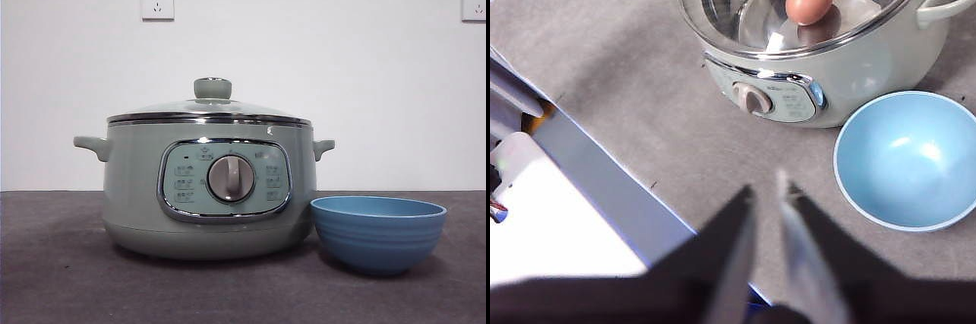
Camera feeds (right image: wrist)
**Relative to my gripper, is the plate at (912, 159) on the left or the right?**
right

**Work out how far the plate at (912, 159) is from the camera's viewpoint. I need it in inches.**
16 inches

